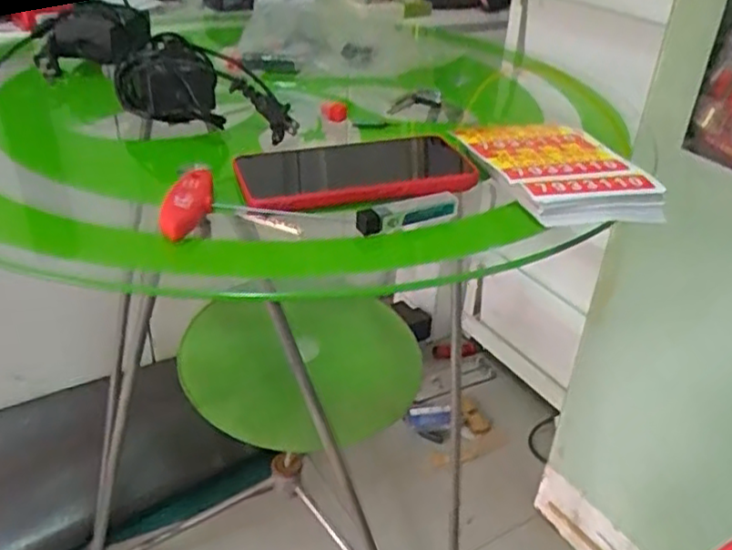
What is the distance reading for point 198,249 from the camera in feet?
1.347

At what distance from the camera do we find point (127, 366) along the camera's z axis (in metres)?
0.662

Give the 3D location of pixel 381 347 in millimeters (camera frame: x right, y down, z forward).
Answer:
(19, 92, 875)

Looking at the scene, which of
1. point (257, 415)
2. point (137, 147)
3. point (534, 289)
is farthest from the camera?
point (534, 289)

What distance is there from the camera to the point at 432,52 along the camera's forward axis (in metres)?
1.297

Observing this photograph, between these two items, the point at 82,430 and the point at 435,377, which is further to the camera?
the point at 435,377

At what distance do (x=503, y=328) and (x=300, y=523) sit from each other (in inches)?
22.61

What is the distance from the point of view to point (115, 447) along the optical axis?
0.707 meters

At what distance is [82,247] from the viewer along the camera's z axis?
1.443 feet

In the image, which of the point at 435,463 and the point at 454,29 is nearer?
the point at 435,463

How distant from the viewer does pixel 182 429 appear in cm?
105.9

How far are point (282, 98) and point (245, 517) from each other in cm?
62.1

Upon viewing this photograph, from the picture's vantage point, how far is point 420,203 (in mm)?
443

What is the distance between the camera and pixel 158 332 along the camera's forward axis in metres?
1.219

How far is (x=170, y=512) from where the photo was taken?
0.999 metres

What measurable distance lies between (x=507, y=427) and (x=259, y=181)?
32.34 inches

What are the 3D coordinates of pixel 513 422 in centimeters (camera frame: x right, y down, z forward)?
(26.2, 26.2, 122.6)

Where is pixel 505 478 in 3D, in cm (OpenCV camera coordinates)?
(22.7, 33.1, 112.0)

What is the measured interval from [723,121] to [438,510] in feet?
2.143

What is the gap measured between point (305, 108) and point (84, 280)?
0.273 metres

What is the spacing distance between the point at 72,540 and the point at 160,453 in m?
0.164

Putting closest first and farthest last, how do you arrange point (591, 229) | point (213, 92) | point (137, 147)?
point (591, 229) < point (137, 147) < point (213, 92)

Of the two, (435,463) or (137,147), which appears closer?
(137,147)
